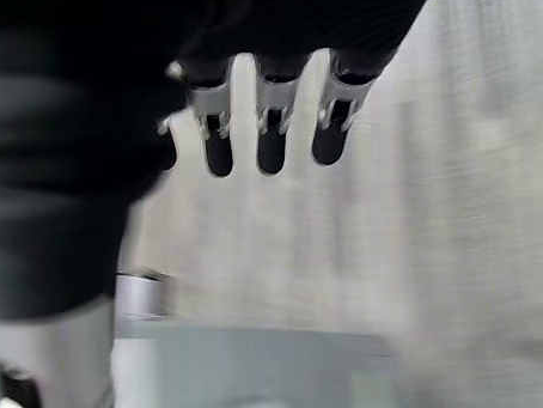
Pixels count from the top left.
**Is it the case that the spot at <114, 248> is closer to the camera than the spot at <501, 361>? Yes or no?**
Yes

**Measured from the camera, is the spot at <537, 388> farther than the spot at <473, 200>? Yes or no?**
No

**Judging from the image, how far is the spot at <537, 388> from the spot at <114, 248>?**
587 mm

**Less than 340 mm between the lens and the spot at <428, 257>? Yes or no?**
No

**Is the gap between the camera and the spot at <122, 239> smaller than 38 mm? Yes or no?**
No

**What's the distance from my viewpoint to the spot at <487, 273>?**
544 mm

**need distance the spot at <487, 273> to the spot at <122, 239>**
578 mm

